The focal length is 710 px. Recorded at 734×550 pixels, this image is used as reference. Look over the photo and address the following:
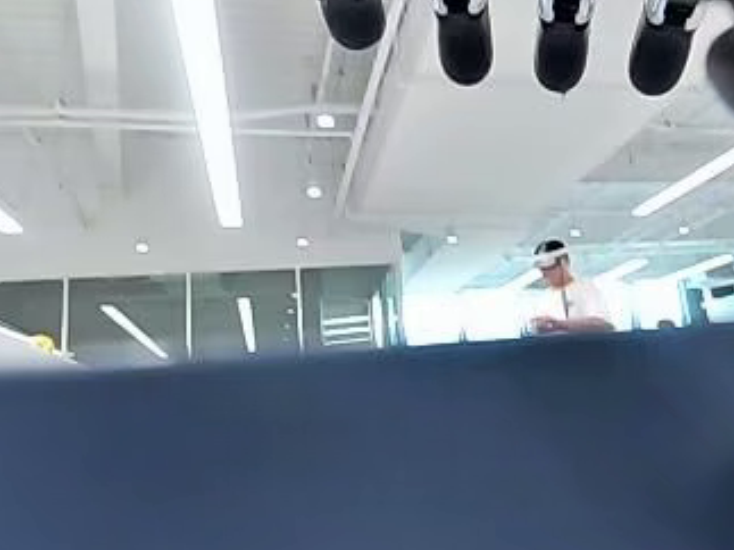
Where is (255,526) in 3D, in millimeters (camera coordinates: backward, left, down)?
(-117, 16, 38)

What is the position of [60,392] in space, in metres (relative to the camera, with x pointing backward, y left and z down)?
(-0.115, 0.043, 0.016)

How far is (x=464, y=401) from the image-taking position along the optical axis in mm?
111

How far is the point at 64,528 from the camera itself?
0.12 meters

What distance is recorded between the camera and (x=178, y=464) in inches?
4.61

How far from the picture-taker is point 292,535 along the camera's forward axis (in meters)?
0.12

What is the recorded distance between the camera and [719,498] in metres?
0.10

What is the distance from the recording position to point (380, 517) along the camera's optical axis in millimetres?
114

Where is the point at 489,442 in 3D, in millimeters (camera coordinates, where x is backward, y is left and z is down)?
(-109, -19, 25)

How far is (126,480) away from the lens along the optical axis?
11.6 cm

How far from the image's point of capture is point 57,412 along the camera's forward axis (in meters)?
0.12

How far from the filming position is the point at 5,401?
0.11 meters
